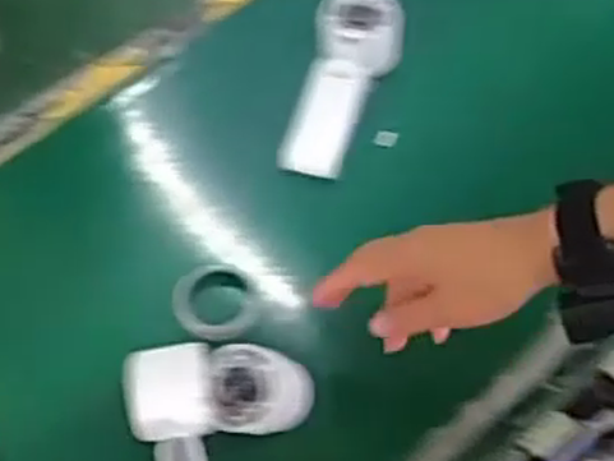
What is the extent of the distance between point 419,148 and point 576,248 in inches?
10.99

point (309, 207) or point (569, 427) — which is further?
point (309, 207)

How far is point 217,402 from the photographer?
0.612 metres

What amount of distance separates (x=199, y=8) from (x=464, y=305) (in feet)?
1.446

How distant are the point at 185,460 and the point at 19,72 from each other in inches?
15.42

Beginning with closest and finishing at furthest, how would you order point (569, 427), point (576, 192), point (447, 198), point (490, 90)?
point (576, 192) → point (569, 427) → point (447, 198) → point (490, 90)

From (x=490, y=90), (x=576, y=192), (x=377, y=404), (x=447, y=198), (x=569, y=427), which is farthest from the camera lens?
(x=490, y=90)

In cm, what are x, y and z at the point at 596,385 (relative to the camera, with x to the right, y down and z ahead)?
(18.6, 10.0, 65.2)

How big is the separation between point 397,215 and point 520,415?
193 mm

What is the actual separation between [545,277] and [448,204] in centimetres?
22.9

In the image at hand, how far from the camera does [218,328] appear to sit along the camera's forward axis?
69.0 centimetres

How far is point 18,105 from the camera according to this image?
81.5cm

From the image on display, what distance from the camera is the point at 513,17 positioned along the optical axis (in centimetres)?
93.2

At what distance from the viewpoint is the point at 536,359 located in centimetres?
66.2

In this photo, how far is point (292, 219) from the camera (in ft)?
2.453

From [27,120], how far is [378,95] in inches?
11.26

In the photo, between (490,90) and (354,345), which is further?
(490,90)

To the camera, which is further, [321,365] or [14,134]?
[14,134]

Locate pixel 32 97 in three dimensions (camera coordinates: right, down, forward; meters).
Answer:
(-0.227, -0.110, 0.820)

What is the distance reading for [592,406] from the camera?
643mm

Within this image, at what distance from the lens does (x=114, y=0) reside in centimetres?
89.5

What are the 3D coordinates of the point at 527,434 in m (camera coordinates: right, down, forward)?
(0.139, 0.129, 0.634)

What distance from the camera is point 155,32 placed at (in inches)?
34.32
